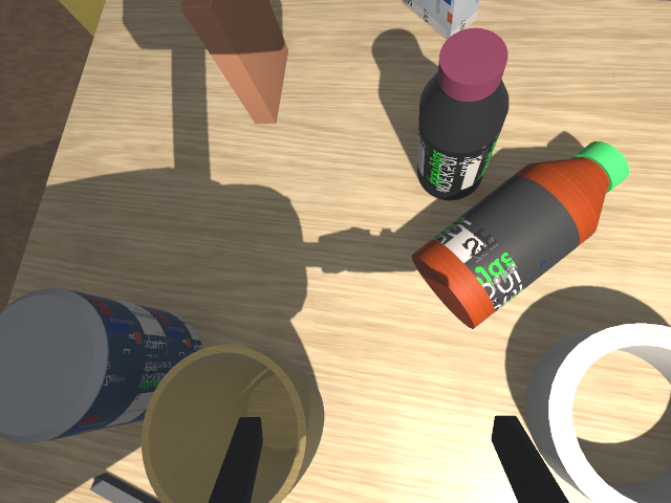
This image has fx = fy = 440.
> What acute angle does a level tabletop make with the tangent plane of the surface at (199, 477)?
86°.
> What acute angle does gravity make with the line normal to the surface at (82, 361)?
0°.
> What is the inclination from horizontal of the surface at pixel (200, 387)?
86°.
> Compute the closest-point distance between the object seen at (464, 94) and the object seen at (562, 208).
0.5 in.
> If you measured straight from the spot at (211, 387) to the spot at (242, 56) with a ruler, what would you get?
8.0 in.
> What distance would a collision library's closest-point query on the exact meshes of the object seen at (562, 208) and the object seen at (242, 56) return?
6.2 in.
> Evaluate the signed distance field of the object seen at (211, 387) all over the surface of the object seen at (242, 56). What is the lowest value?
7.0 in.
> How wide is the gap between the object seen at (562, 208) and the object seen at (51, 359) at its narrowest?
6.2 in.
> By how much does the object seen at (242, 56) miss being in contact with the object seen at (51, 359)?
6.3 in.
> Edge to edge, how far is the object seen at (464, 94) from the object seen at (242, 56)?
4.6 in.
